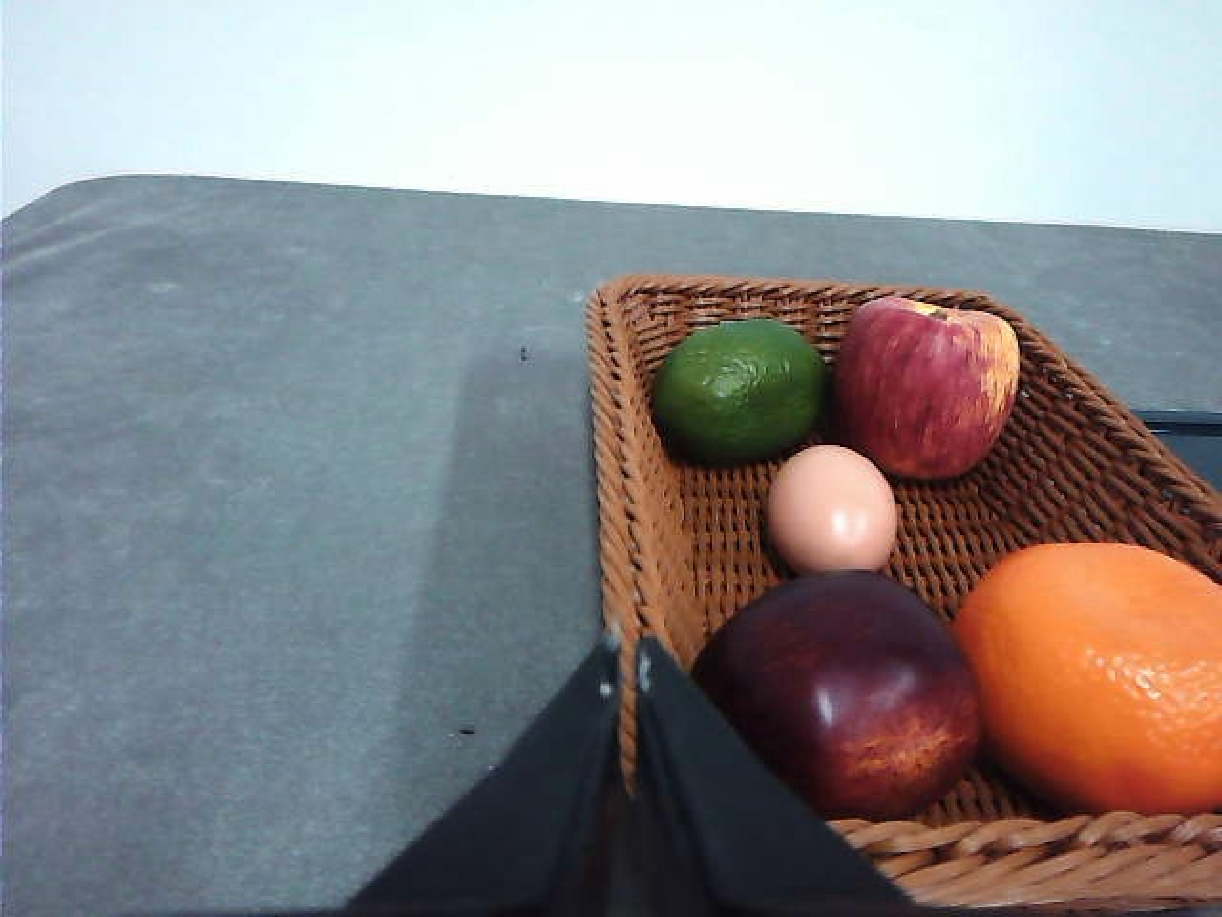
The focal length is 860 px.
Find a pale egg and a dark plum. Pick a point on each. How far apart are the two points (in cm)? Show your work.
Pale egg: at (835, 509), depth ≈ 28.4 cm
Dark plum: at (844, 694), depth ≈ 19.3 cm
Offset across the image ≈ 4.0 cm
Depth offset = 28.4 - 19.3 = 9.1 cm
Total distance = sqrt(offset across the image^2 + depth offset^2) = sqrt(4.0^2 + 9.1^2) = 9.9 cm
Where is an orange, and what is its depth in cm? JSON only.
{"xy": [1098, 669], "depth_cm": 20.7}
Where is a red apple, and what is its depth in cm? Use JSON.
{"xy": [927, 383], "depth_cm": 33.0}
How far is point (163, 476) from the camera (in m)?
0.350
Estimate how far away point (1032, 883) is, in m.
0.159
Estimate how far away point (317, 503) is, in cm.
34.3
